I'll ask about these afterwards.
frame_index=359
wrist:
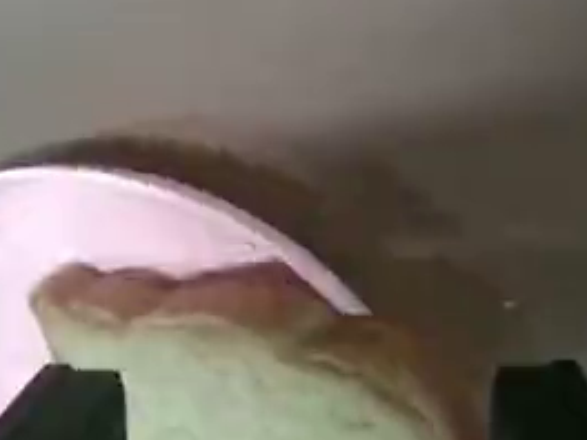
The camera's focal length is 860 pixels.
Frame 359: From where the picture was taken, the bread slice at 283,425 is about 23.9 centimetres away.
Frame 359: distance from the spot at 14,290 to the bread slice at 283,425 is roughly 11.5 centimetres
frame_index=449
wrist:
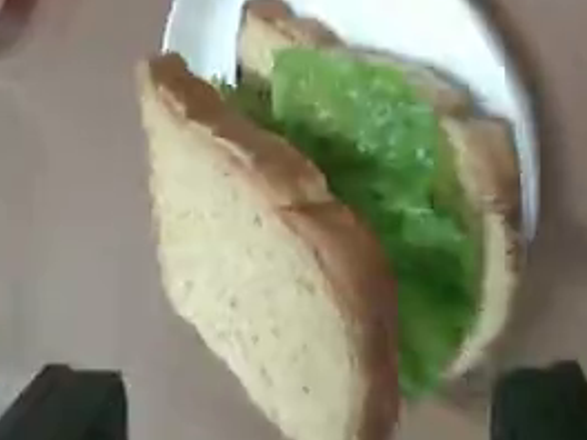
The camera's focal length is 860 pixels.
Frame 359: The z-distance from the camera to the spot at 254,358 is 23.2 centimetres.
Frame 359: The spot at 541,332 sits 24.7 centimetres from the camera.
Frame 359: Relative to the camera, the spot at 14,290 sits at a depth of 30.2 centimetres.
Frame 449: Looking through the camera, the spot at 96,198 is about 49.6 centimetres away.
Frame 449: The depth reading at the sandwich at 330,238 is 25.5 centimetres.
